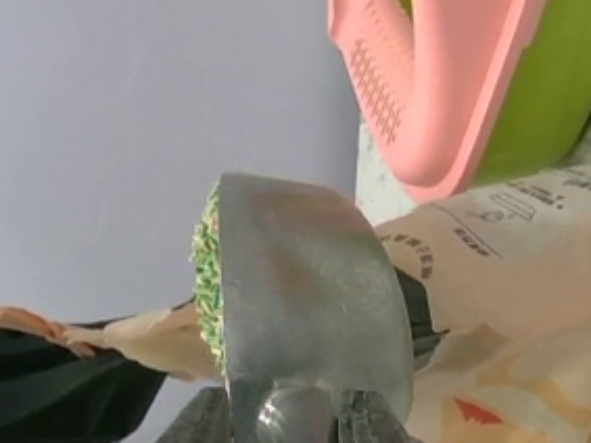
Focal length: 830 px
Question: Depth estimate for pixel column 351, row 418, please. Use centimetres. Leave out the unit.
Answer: 13.8

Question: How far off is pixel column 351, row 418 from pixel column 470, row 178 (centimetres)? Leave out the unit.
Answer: 31.9

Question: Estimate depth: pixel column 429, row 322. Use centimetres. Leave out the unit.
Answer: 26.0

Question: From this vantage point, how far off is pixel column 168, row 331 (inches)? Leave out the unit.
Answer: 13.4

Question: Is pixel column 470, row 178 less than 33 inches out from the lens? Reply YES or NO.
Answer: YES

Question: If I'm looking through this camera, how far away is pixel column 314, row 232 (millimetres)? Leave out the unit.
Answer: 177

